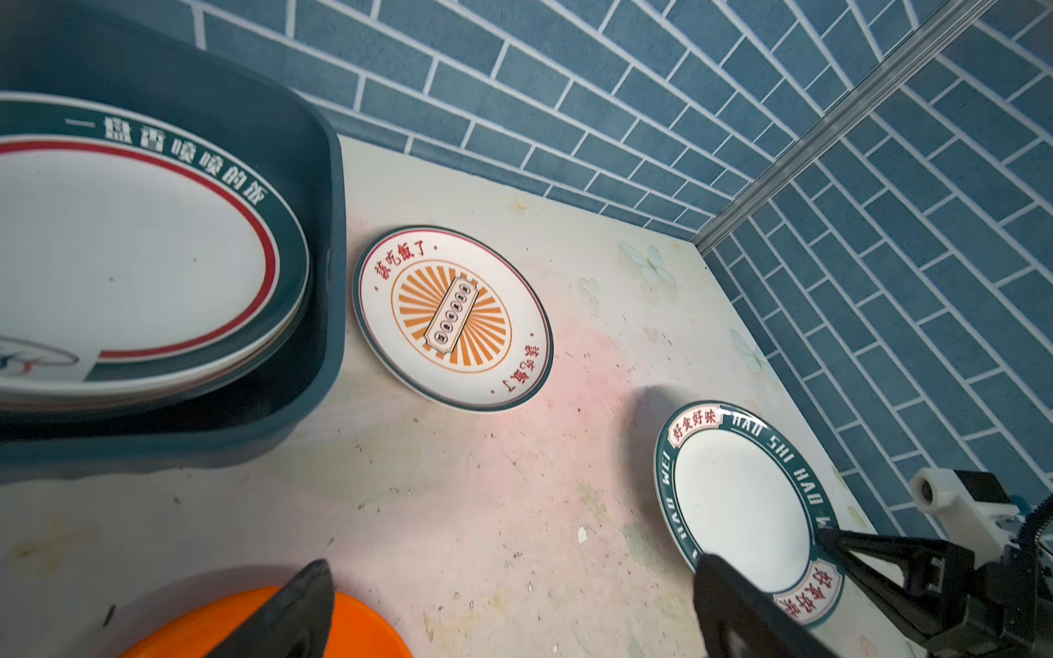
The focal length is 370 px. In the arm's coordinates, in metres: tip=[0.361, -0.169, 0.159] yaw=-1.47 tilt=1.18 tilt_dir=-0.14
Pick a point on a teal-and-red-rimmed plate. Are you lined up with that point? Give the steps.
Teal-and-red-rimmed plate: pixel (155, 245)
Spot straight below the gripper: (378, 619)
Offset right in the picture ≈ -0.162 m
Offset up in the picture ≈ 0.162 m
Picture right, in the arm's axes = (cos(yaw), sin(yaw)) = (cos(-1.47), sin(-1.47)) = (0.101, -0.995)
Picture up, in the arm's axes = (-sin(yaw), cos(yaw)) = (0.995, 0.101)
Move = offset right × picture right + offset up × picture up = -0.162 × (0.101, -0.995) + 0.162 × (0.995, 0.101) = (0.145, 0.178) m
Goal = tip + move = (0.361, -0.169) + (0.145, 0.178) = (0.506, 0.009) m
Length of the move = √(0.145² + 0.178²) = 0.230 m
Lined up (within 0.02 m)? 0.230 ≥ 0.02, so no
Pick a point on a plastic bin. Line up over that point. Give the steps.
Plastic bin: pixel (71, 51)
Spot straight below the gripper: (378, 619)
Offset right in the picture ≈ -0.236 m
Offset up in the picture ≈ 0.250 m
Picture right, in the arm's axes = (cos(yaw), sin(yaw)) = (cos(-1.47), sin(-1.47)) = (0.101, -0.995)
Picture up, in the arm's axes = (-sin(yaw), cos(yaw)) = (0.995, 0.101)
Move = offset right × picture right + offset up × picture up = -0.236 × (0.101, -0.995) + 0.250 × (0.995, 0.101) = (0.225, 0.260) m
Goal = tip + move = (0.361, -0.169) + (0.225, 0.260) = (0.586, 0.091) m
Length of the move = √(0.225² + 0.260²) = 0.344 m
Lined up before moving (within 0.02 m)? 0.344 ≥ 0.02, so no
